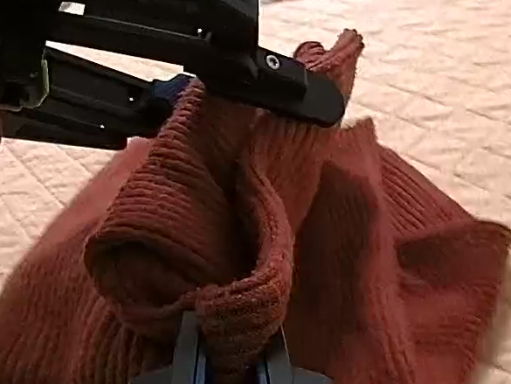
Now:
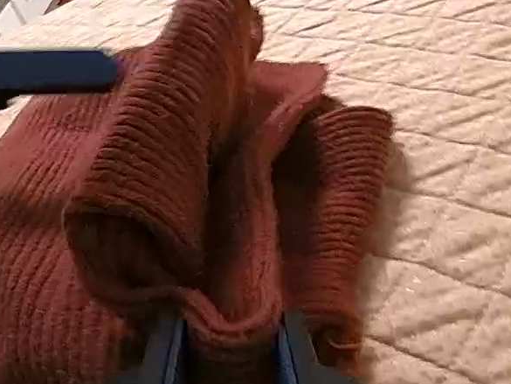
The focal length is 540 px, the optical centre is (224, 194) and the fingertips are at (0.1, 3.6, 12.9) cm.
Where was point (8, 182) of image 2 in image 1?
[102, 206]
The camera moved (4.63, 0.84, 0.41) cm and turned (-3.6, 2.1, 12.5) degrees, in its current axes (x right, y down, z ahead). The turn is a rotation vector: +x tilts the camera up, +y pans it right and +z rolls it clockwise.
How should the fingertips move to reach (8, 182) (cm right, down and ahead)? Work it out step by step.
In image 1: (102, 206)
Lens distortion: too large to triangulate
Estimated depth ≈ 21.1 cm
Right of the camera ≈ -9.0 cm
Down from the camera ≈ -0.5 cm
From the fingertips = (right, down, depth) - fingertips = (-9.0, -0.5, 21.1) - (0.1, 3.6, 12.9) = (-9.1, -4.1, 8.2) cm
Between the fingers? no
